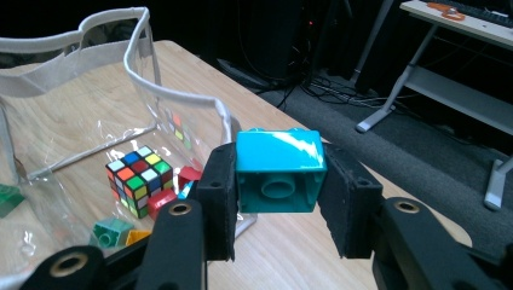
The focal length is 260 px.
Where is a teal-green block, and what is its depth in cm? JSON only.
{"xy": [280, 164], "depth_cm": 9.0}
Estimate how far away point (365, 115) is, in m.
1.863
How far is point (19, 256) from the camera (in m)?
0.277
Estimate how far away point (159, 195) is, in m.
0.325
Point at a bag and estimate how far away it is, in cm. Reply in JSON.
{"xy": [90, 108], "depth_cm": 46.6}
